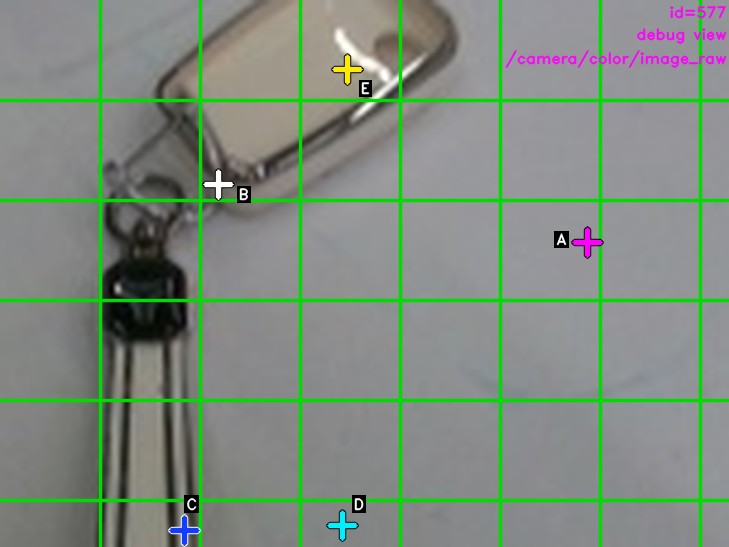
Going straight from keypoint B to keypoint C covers 3 inches.
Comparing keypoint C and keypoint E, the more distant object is keypoint E.
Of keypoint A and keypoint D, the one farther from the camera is keypoint A.
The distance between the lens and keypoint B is 8 inches.
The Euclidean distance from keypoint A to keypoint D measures 3 inches.
